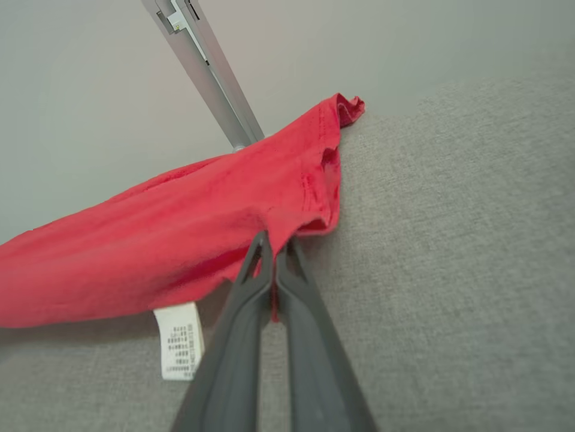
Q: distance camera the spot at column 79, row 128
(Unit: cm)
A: approx. 58.3 cm
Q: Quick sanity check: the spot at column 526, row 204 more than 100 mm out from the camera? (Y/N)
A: Y
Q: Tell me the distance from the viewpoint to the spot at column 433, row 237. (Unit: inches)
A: approx. 5.8 in
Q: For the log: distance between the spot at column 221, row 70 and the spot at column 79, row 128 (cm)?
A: approx. 33.8 cm
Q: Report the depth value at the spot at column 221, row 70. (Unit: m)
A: approx. 0.510 m
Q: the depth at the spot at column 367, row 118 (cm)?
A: approx. 26.3 cm
